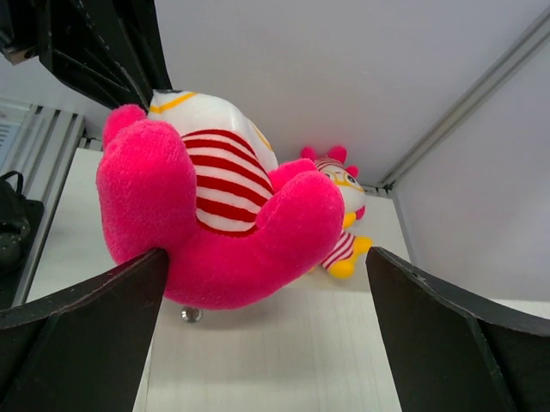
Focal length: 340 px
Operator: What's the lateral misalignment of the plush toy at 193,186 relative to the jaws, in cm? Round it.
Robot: 3 cm to the left
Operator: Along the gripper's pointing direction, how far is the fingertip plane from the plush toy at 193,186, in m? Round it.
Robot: about 0.01 m
